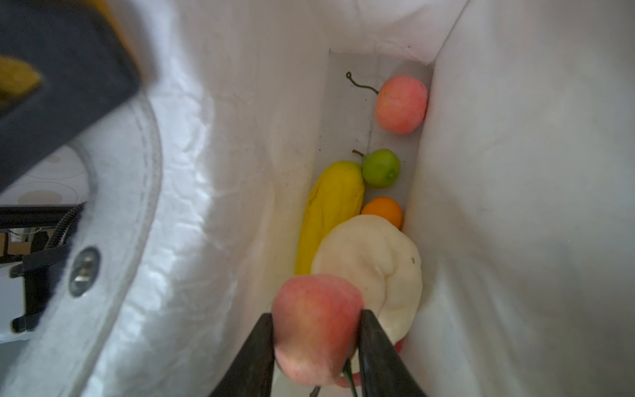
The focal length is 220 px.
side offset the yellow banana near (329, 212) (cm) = right: 1.2
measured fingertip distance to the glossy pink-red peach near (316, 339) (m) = 0.017
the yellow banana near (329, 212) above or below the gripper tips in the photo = above
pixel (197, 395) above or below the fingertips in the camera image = below
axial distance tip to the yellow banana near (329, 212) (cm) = 9.2
